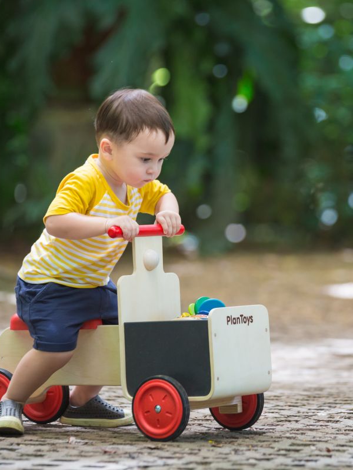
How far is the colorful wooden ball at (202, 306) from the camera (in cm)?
552.7
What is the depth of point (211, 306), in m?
5.523
